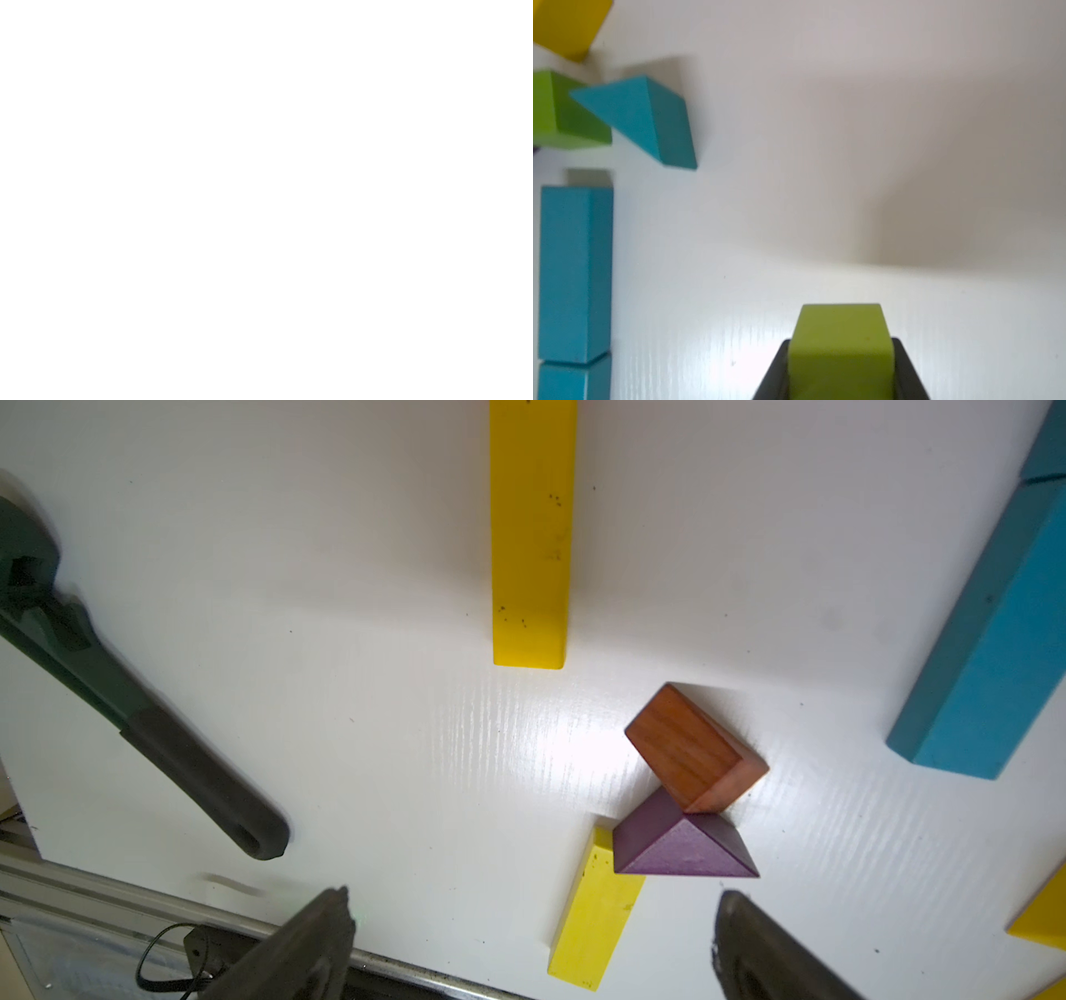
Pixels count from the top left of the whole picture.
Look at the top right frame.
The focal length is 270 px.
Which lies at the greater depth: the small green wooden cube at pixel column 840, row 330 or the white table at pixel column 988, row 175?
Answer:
The white table.
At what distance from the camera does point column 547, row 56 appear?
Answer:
18.3 cm.
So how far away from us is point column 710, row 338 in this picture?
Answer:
16.4 cm.
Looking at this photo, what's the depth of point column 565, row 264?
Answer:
16.3 cm.
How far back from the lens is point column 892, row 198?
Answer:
14.7 cm.
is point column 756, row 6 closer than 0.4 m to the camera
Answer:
Yes.
